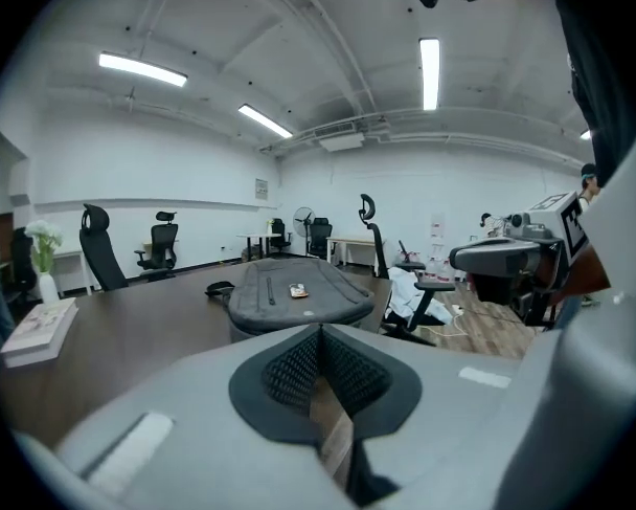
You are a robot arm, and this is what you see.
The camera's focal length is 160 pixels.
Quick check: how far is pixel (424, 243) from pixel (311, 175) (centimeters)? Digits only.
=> 318.6
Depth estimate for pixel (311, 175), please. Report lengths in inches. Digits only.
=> 153.5
